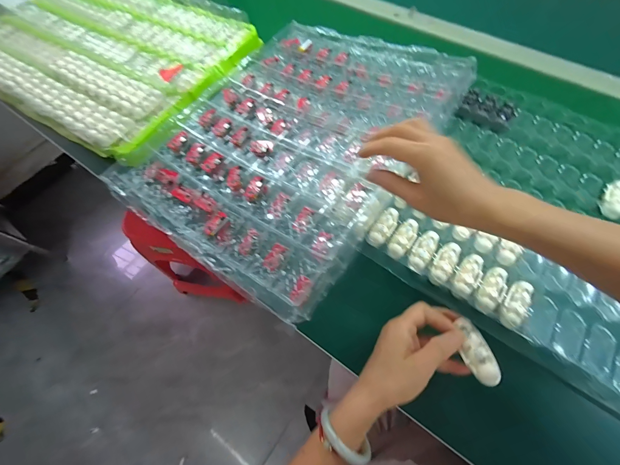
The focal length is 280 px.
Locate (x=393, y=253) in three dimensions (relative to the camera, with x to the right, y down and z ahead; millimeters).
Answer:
(114, 28, 376)

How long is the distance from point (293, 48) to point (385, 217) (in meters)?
0.40

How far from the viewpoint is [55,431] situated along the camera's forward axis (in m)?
0.97

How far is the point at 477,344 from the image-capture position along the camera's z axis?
10.64 inches

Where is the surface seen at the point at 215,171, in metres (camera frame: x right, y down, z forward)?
(-0.148, -0.096, 0.431)

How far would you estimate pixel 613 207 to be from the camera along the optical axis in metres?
0.39

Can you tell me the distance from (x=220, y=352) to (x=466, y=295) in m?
1.03

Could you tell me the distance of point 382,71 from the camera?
1.626 feet

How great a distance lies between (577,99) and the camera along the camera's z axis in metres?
0.53

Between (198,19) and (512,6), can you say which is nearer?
(198,19)

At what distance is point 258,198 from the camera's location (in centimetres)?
40.1

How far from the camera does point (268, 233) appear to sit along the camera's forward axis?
0.38 meters

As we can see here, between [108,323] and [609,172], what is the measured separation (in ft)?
5.30

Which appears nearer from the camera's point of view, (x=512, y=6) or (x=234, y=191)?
(x=234, y=191)

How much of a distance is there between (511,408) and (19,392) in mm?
1572

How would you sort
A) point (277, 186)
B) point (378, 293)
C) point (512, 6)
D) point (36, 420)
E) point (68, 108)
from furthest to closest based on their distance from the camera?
point (36, 420) → point (512, 6) → point (68, 108) → point (277, 186) → point (378, 293)

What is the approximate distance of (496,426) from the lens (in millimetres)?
344

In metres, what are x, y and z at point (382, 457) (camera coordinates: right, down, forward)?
(0.088, 0.274, 0.337)

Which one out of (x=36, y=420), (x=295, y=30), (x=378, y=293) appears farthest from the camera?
(x=36, y=420)

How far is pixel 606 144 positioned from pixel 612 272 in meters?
0.39

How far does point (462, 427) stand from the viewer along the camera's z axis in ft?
1.16

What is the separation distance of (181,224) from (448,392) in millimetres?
436

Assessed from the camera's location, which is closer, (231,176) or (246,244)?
(246,244)
